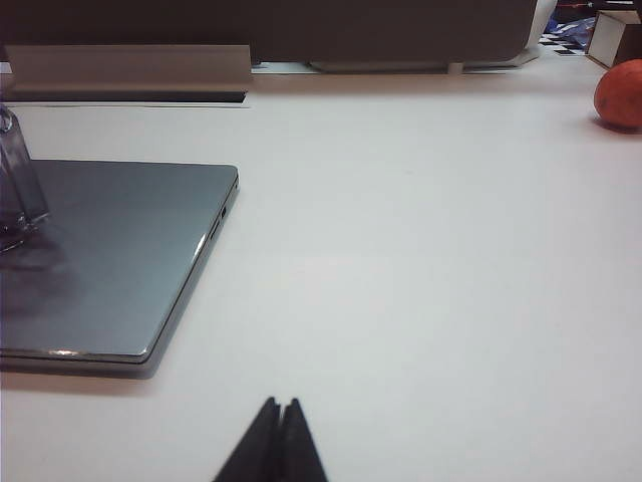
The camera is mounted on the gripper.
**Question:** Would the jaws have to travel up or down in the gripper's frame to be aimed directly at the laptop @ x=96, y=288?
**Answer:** Down

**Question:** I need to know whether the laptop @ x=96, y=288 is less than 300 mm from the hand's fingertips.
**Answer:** Yes

